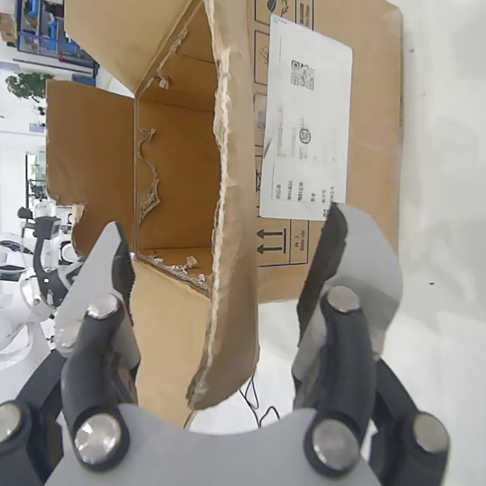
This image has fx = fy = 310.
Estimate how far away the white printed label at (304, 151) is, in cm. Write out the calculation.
Actual size ≈ 12.8 cm
Opposite edges: (301, 219), (312, 31)
Size in pixels = √((312 − 301)² + (219 − 31)²) = 188 px
Distance = focal length × actual size ÷ size in pixels = 310 × 12.8 ÷ 188 = 21.1 cm
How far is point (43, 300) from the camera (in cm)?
51.5
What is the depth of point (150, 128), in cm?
45.4
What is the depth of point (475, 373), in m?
0.207
